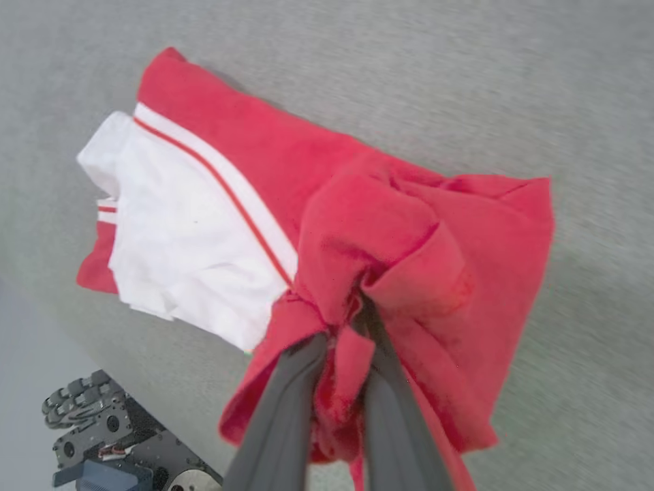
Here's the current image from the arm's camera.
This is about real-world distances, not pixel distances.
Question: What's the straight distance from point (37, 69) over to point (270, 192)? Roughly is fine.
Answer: The distance separating point (37, 69) and point (270, 192) is roughly 0.32 m.

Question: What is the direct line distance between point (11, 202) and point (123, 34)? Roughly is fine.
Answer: The vector from point (11, 202) to point (123, 34) has a length of 0.20 m.

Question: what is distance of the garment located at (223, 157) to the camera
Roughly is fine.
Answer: From the lens, the garment located at (223, 157) is about 0.20 m away.

